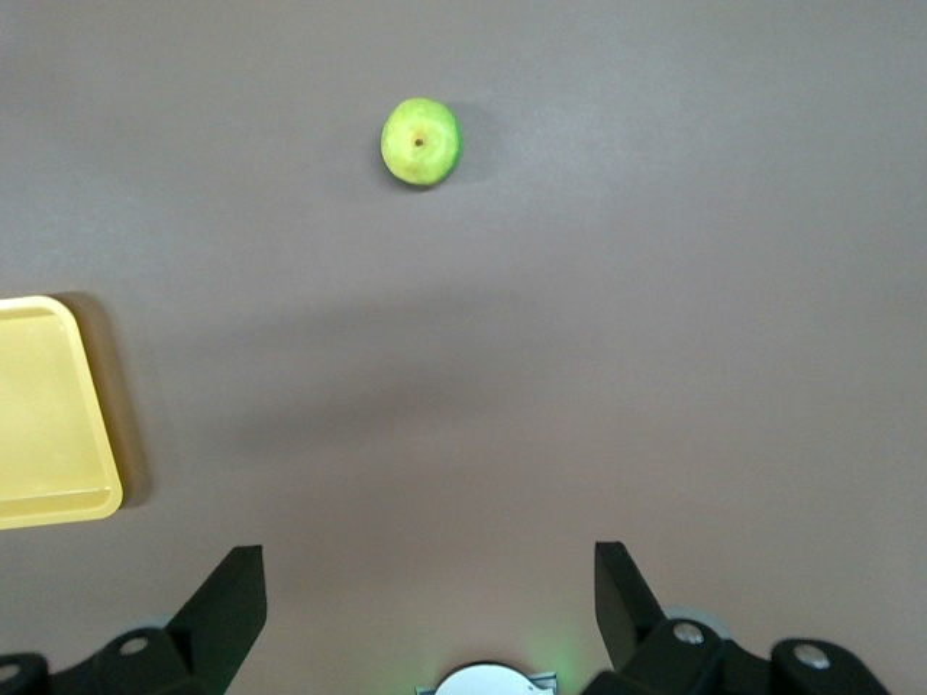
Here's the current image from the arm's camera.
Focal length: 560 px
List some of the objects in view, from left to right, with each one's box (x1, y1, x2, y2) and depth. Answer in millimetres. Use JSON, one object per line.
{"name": "yellow tray", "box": [0, 297, 122, 528], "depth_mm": 662}
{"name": "green apple", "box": [381, 97, 462, 187], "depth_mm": 516}

